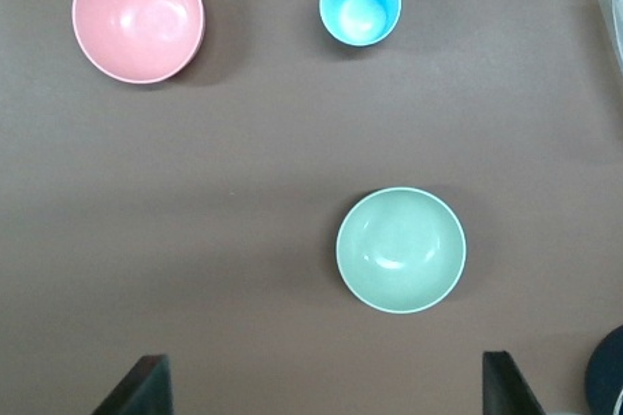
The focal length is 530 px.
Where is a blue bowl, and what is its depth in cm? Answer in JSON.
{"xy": [362, 3], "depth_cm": 57.3}
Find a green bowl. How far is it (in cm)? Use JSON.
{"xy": [401, 243], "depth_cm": 60.4}
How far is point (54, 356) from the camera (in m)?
0.63
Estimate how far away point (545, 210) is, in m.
0.60
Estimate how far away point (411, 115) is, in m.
0.59
